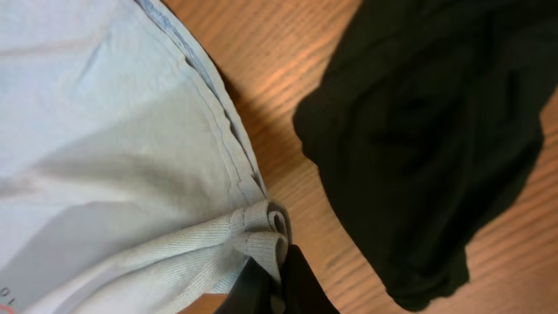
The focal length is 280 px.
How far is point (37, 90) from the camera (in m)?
0.285
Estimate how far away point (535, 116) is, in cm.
18.5
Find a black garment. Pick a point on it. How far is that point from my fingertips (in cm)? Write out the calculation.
Where the fingertips would meet: pixel (275, 259), depth ≈ 9.5 cm
Black garment: pixel (417, 126), depth ≈ 21.0 cm
Ahead = object depth - fingertip depth = 21.0 - 9.5 = 11.5 cm
Right of the fingertips ≈ 10.5 cm
Down from the fingertips ≈ -5.7 cm
Straight-line distance = √(ahead² + right² + down²) = √(11.5² + 10.5² + (-5.7)²) = 16.6 cm
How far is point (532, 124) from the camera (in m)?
0.187
